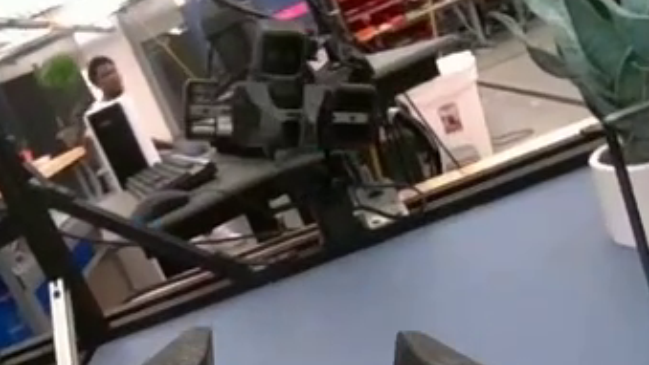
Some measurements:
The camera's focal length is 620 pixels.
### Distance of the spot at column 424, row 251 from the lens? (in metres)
About 0.786 m from the camera.

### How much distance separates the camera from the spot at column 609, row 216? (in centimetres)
About 59.6 cm from the camera.

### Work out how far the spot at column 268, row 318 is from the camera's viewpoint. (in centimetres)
About 74.5 cm.

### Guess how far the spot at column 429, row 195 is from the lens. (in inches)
The spot at column 429, row 195 sits about 33.0 in away.

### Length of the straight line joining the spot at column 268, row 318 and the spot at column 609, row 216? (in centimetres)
roughly 38.0 cm

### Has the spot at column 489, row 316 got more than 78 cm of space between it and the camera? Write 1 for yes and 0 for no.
0

